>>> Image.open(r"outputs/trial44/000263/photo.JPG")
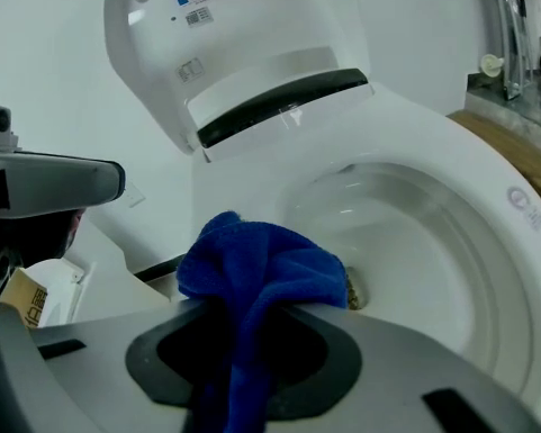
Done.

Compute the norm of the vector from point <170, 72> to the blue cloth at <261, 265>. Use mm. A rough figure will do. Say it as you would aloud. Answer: Three hundred fifty-eight millimetres.
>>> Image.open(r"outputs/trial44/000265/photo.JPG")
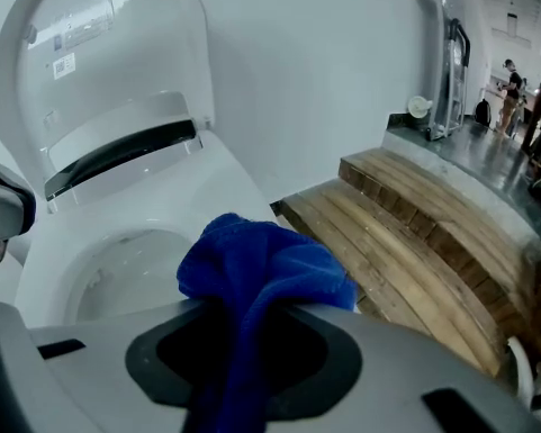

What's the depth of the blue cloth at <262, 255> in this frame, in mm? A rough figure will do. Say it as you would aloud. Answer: One hundred four millimetres.
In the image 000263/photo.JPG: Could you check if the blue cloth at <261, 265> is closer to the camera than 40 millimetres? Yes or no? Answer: No.
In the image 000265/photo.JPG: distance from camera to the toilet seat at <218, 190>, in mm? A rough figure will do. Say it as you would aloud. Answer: Two hundred millimetres.
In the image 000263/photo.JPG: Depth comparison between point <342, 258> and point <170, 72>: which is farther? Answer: Point <342, 258>.
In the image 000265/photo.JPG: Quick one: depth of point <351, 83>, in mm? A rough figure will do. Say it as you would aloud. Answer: Five hundred sixty-three millimetres.
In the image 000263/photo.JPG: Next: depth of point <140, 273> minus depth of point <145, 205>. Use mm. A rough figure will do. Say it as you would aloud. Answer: Two hundred one millimetres.
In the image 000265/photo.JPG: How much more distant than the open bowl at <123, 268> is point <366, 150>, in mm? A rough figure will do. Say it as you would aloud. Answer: Five hundred ninety-one millimetres.
